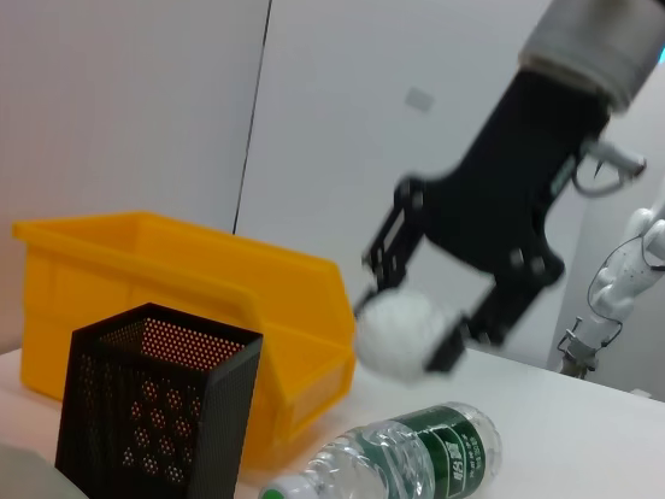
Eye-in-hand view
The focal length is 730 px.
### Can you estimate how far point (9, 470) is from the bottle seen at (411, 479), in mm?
208 mm.

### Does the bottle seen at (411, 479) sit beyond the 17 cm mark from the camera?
Yes.

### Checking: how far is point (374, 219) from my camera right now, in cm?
86.6 cm.

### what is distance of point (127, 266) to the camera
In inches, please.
18.4 in.

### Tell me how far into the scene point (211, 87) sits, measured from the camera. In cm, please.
79.4 cm.

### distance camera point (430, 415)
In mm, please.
470 mm.

